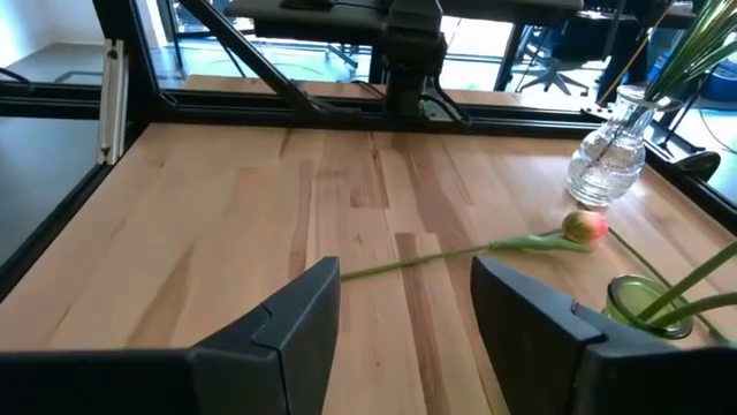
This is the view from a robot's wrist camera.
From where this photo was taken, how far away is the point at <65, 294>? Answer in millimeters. 294
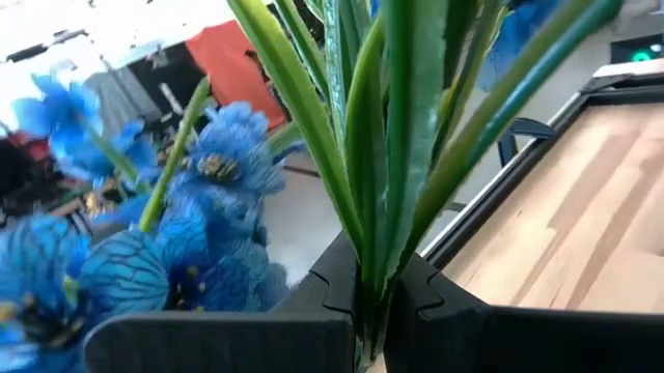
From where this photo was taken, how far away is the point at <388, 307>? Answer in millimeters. 77
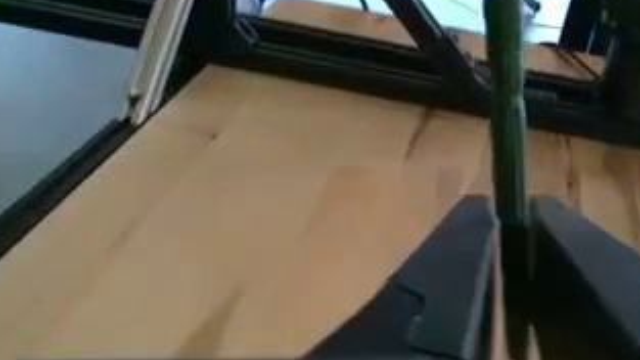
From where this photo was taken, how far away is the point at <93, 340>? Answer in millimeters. 345
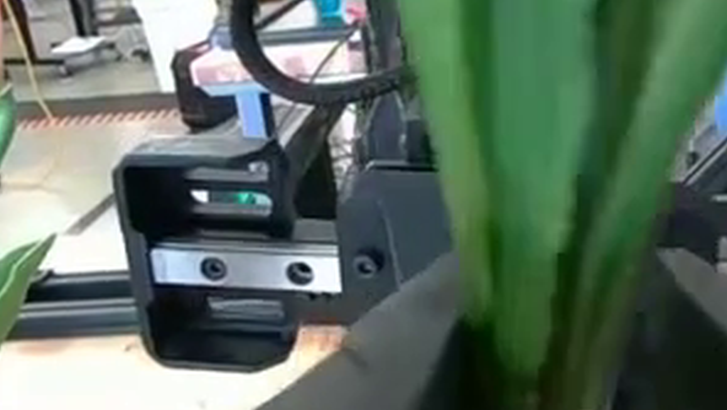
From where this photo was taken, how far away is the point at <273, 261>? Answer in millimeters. 185
